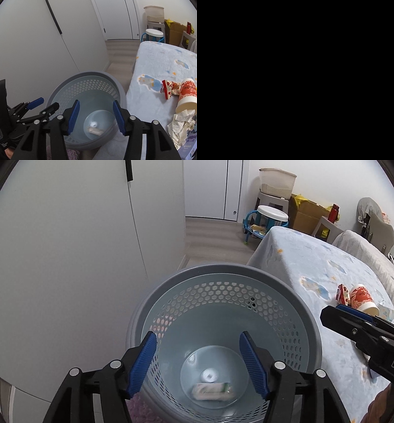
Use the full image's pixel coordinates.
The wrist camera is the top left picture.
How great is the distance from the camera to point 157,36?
2.296 ft

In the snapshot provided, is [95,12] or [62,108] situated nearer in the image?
[62,108]

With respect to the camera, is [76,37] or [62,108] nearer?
[62,108]

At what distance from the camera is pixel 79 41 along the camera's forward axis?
577 millimetres

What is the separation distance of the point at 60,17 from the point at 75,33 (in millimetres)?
177

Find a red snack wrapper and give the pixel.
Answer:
[169,88]

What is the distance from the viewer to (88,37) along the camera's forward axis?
655 mm

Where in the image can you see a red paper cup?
(188,97)

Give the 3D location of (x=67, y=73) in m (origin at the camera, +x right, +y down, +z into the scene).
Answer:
(-0.212, -0.044, 0.539)

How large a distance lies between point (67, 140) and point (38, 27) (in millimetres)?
519

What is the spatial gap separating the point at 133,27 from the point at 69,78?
1694mm

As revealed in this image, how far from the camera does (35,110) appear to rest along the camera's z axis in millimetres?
343

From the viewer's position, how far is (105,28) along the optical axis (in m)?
1.629

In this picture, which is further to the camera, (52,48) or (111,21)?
(111,21)

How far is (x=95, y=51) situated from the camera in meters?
0.787

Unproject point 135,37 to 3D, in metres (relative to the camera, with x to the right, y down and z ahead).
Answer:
(0.804, -0.927, 1.465)

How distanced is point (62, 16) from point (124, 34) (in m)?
1.535

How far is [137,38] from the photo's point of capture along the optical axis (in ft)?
4.777

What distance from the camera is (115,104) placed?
0.359ft

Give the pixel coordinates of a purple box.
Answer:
(189, 145)
